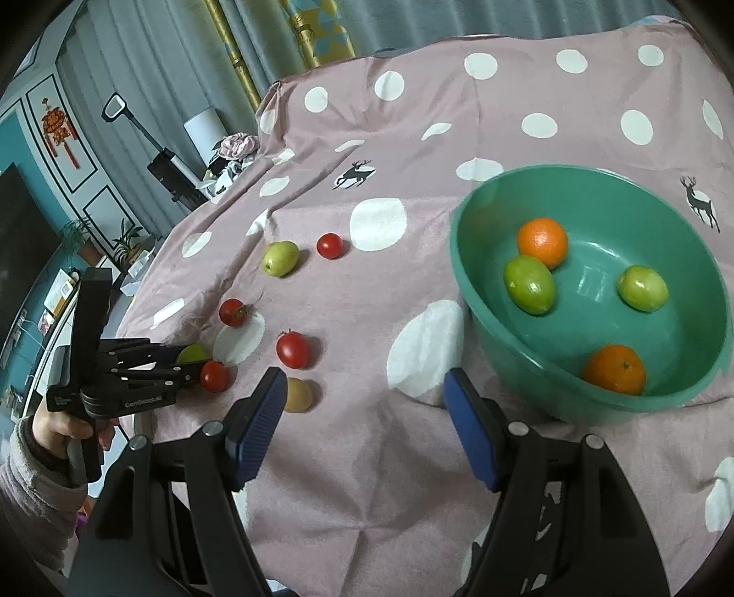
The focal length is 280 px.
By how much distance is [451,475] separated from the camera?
0.11 metres

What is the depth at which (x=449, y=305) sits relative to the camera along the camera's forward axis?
0.18 metres

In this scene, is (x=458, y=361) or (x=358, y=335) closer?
(x=458, y=361)

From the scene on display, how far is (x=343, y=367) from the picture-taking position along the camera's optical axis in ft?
0.69

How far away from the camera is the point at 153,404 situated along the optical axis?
16.0 cm

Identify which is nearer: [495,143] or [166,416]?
[166,416]

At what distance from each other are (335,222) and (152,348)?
25.3 cm

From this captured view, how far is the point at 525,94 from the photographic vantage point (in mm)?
364

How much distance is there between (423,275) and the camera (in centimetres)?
23.4

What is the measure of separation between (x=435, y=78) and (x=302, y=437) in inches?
24.98

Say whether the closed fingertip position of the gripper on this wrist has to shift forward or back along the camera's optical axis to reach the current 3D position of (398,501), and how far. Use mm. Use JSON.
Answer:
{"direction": "back", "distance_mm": 19}

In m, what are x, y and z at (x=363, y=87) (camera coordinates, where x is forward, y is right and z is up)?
(0.494, -0.013, 0.471)

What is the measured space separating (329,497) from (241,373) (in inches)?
6.20

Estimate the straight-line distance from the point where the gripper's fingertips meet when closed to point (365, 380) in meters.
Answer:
0.07

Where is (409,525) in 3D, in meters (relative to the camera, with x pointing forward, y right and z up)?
(0.117, 0.022, -0.124)

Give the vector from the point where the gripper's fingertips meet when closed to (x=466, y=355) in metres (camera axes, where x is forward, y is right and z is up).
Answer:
(0.038, 0.060, 0.002)

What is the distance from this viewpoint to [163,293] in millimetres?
394

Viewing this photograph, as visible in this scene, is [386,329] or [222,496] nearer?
[222,496]

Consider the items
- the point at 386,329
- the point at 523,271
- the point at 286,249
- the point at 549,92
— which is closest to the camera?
the point at 523,271

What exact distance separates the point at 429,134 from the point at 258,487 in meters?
0.57

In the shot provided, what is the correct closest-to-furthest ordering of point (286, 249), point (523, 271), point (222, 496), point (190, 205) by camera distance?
point (222, 496), point (523, 271), point (286, 249), point (190, 205)

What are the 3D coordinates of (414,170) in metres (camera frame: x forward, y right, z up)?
(0.389, 0.068, 0.196)

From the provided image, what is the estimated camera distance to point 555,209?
0.653 ft

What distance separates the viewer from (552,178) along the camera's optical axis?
0.607 ft

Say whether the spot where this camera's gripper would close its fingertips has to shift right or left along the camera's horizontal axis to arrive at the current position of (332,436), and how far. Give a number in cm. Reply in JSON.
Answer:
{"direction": "left", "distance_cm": 2.5}

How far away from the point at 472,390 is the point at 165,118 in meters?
1.88

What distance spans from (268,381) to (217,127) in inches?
53.44
